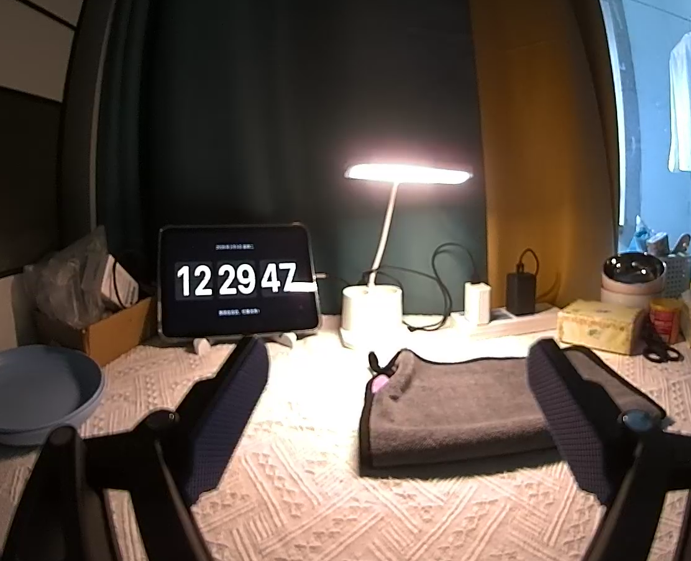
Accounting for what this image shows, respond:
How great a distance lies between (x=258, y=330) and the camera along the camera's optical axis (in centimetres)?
55.7

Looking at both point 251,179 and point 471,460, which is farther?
point 251,179

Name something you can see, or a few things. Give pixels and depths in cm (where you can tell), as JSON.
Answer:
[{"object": "lamp", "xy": [371, 322], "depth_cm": 57.5}, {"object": "white knit table cover", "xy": [371, 518], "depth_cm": 23.3}, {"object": "small pink tag", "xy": [379, 385]}, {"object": "towel", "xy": [459, 410], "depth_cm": 35.3}]

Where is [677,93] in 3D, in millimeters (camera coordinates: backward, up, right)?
(-1250, 961, 1743)

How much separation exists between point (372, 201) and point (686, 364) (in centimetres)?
54.3

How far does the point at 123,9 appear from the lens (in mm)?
460

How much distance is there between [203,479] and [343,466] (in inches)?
9.73

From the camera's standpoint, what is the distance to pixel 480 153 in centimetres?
57.9

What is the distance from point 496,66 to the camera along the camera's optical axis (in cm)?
53.4

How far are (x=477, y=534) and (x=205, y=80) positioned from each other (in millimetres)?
703

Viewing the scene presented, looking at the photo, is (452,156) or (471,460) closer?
(471,460)

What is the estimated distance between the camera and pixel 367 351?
20.99 inches

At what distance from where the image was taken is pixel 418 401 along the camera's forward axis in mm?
378

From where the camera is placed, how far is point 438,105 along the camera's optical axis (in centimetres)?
55.7

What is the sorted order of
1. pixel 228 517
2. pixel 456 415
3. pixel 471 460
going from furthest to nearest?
pixel 456 415, pixel 471 460, pixel 228 517

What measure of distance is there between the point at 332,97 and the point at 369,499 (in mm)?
558

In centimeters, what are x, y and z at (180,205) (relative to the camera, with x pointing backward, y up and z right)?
(-61.6, 12.4, -29.3)

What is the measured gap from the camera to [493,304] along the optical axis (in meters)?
0.647
